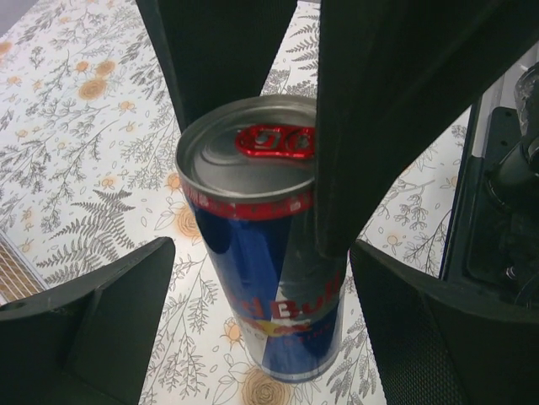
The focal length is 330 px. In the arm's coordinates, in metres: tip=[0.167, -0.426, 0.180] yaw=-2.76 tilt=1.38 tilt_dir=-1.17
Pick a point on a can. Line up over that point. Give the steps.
Can: at (246, 162)
Going straight down, the gripper lands at: (259, 245)
Error right in the image ≈ 0.004 m
Error up in the image ≈ -0.003 m
Image right, in the arm's axes = (cos(yaw), sin(yaw)) = (cos(-2.76), sin(-2.76)) = (-0.928, -0.372)
Image up, in the arm's axes = (-sin(yaw), cos(yaw)) = (0.372, -0.928)
Move = error right × image right + error up × image up = 0.004 × (-0.928, -0.372) + (-0.003) × (0.372, -0.928) = (-0.005, 0.001) m
Goal = tip + move = (0.167, -0.426) + (-0.005, 0.001) = (0.162, -0.425) m
Length of the move = √((-0.005)² + 0.001²) = 0.005 m
Lined up to begin with (within 0.02 m)? 0.005 < 0.02, so yes
